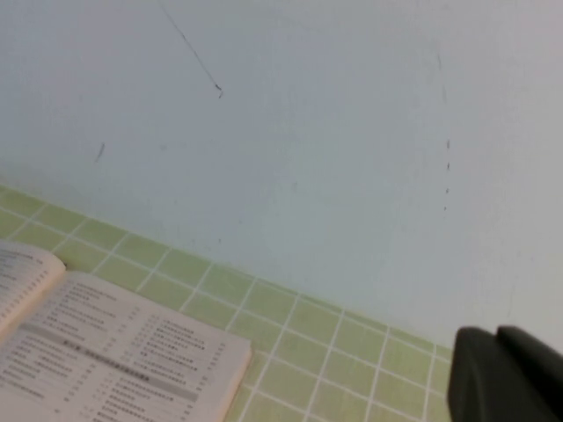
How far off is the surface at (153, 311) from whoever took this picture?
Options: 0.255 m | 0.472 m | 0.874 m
0.472 m
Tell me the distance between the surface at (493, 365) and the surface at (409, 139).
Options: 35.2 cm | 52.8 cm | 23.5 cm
35.2 cm
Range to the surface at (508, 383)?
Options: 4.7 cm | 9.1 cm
9.1 cm
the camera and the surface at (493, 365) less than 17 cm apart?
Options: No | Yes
Yes
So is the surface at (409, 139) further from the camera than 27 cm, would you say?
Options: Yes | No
Yes
